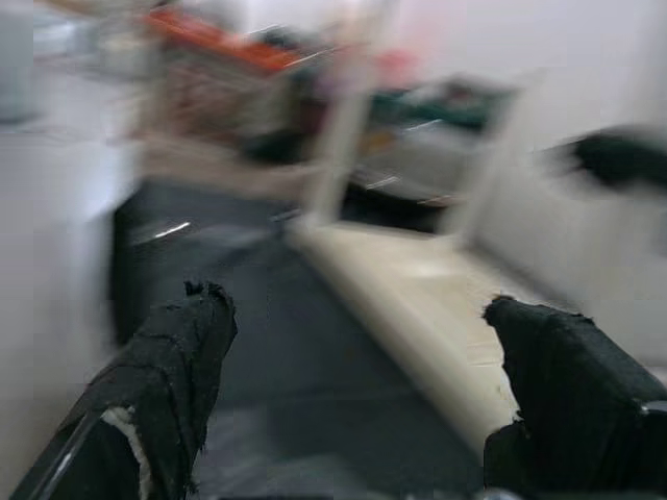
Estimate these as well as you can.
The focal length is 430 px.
distance the spot at (204, 322) to the spot at (187, 250) (meters): 0.514
nearer to lens (the spot at (405, 477) / the spot at (204, 322)): spot at (204, 322)
camera distance difference the spot at (144, 208) vs the spot at (143, 355) (meters): 0.597
